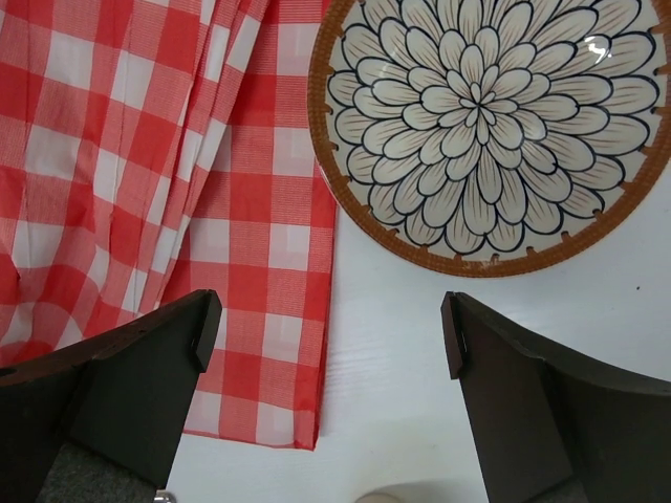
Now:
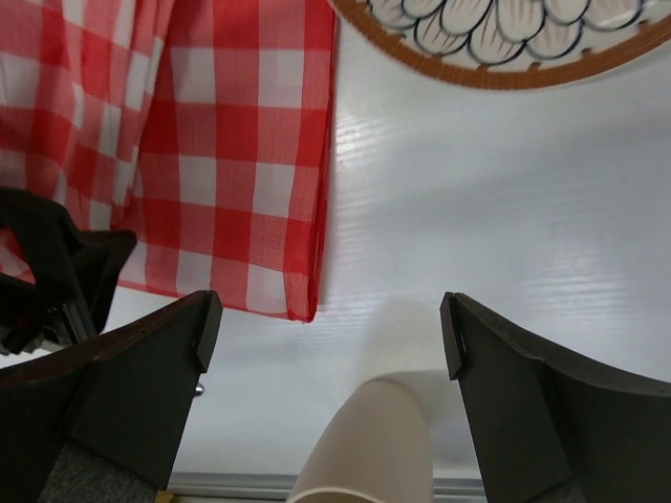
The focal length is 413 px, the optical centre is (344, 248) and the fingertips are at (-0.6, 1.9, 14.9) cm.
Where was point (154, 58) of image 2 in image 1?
[181, 229]
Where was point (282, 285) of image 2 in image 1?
[291, 421]
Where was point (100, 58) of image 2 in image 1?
[130, 230]
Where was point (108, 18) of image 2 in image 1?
[142, 202]
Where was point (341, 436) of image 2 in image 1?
out of view
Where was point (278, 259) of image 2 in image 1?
[287, 398]
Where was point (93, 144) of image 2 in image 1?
[116, 302]
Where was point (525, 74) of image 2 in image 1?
[490, 264]
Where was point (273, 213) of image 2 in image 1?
[282, 358]
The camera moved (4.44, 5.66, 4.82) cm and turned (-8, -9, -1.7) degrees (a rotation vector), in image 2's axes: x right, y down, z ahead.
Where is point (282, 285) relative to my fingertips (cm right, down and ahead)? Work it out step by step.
Match in image 1: (291, 421)
Lens distortion: small
Corrected for the turn = (291, 421) rotated by (8, 9, 1.7) degrees = (353, 355)
Shift in x = 353 - 282 = 71 px
Pixels from centre = 353 - 344 = 9 px
Depth = (focal length · move right - pixels from centre · move ahead) / shift = (413 · 4.44 - 9 · 4.82) / 71 = (1833.72 - 43.38) / 71 = 1790.34 / 71 = 25.2 cm
Right of the camera = (x - centre x) · depth / focal length = (282 - 344) · 25.2 / 413 = -3.8 cm
Down from the camera = (y - centre y) · depth / focal length = (285 - 248) · 25.2 / 413 = 2.3 cm
Offset = (right, down, depth) - fingertips = (-3.8, 2.3, 25.2) - (-0.6, 1.9, 14.9) = (-3.2, 0.4, 10.3) cm
Between the fingers? no
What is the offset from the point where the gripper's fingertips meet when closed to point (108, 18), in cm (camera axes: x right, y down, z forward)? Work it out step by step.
Match in image 1: (142, 202)
Lens distortion: small
Corrected for the turn = (142, 202) rotated by (8, 9, 1.7) degrees = (215, 142)
Shift in y = 142 - 18 = 124 px
Pixels from centre = 142 - 248 = -106 px
Depth = (focal length · move down - pixels from centre · move ahead) / shift = (413 · 5.66 - (-106) · 4.82) / 124 = (2337.58 - (-510.92)) / 124 = 2848.5 / 124 = 23.0 cm
Right of the camera ≈ -13.4 cm
Down from the camera ≈ -13.0 cm
Offset = (right, down, depth) - fingertips = (-13.4, -13.0, 23.0) - (-0.6, 1.9, 14.9) = (-12.8, -14.9, 8.1) cm
Between the fingers? no
